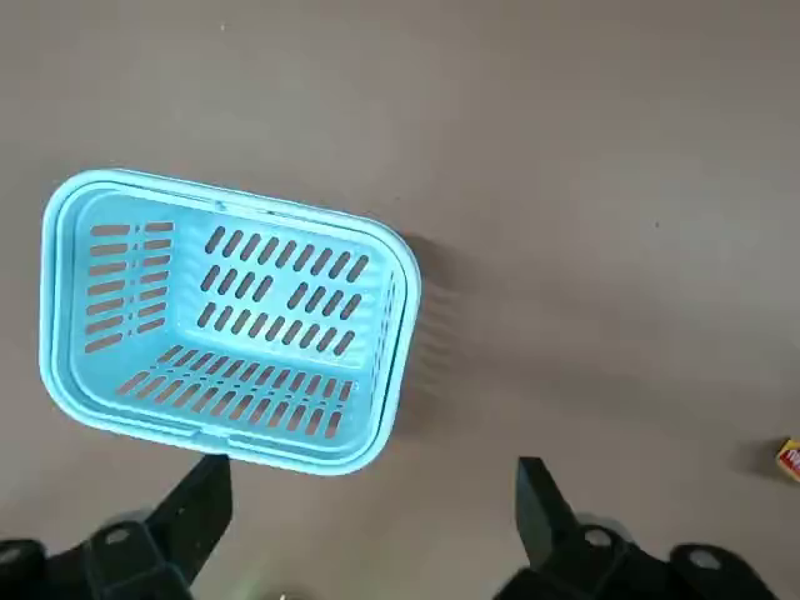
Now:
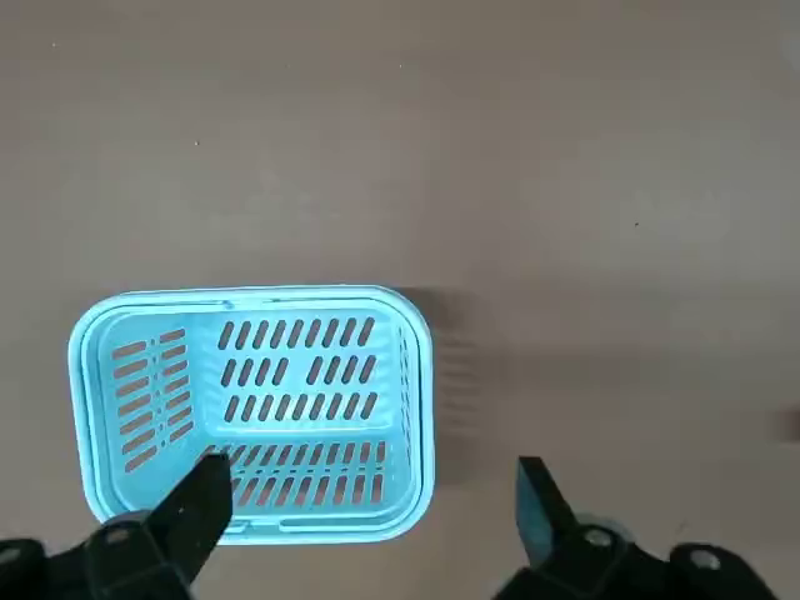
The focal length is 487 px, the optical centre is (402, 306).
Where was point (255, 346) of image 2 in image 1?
[243, 258]
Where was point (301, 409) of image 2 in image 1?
[276, 331]
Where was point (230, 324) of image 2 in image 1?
[222, 229]
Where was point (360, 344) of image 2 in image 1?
[349, 280]
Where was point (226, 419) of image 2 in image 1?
[199, 324]
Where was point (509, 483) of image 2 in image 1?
[463, 449]
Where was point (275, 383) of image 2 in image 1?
[255, 299]
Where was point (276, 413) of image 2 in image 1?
[250, 329]
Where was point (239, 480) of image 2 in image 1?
[198, 387]
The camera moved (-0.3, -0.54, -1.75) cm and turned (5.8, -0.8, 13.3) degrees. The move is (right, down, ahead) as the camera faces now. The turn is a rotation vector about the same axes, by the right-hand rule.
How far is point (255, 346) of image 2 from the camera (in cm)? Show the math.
Same point in image 1: (243, 258)
Lens distortion: small
Corrected for the turn = (243, 258) rotated by (-5.8, 0.8, -13.3) degrees = (250, 344)
Parallax in x = 250 - 255 = -5 px, too small to triangulate
Depth by eye ≈ 60.8 cm
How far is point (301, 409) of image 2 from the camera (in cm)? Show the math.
Same point in image 1: (276, 331)
Lens distortion: small
Corrected for the turn = (276, 331) rotated by (-5.8, 0.8, -13.3) degrees = (296, 408)
Parallax in x = 296 - 301 = -5 px, too small to triangulate
Depth by eye ≈ 61.7 cm
